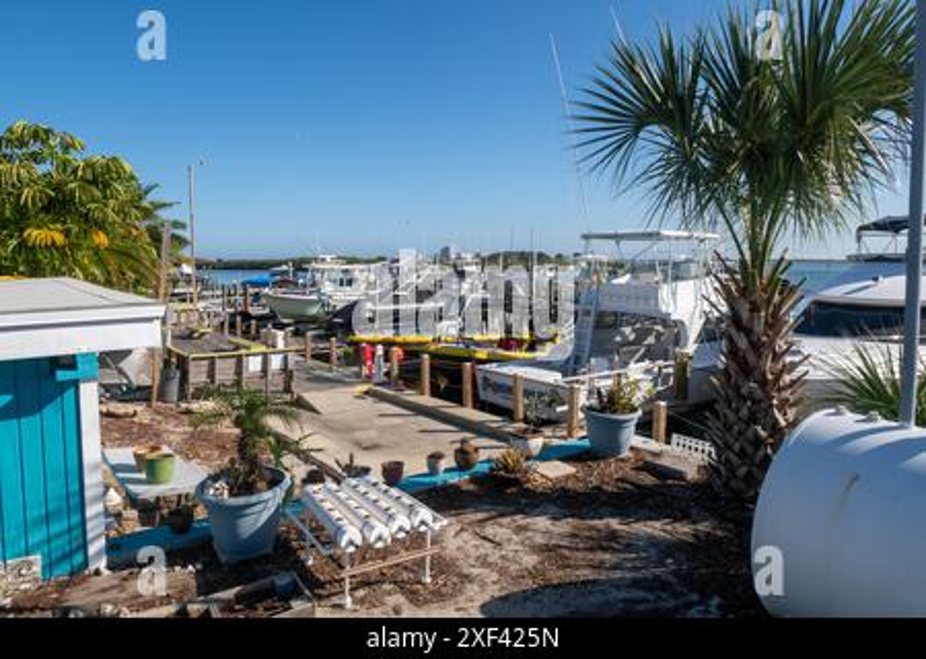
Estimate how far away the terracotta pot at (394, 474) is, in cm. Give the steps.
Endpoints: (392, 460), (392, 486)
Real size ≈ 32.2 cm
Size in pixels = 486 - 460 = 26 px
Focal length ≈ 630 px
Depth = focal length × real size / size in pixels = 630 × 32.2 / 26 = 780.2 cm
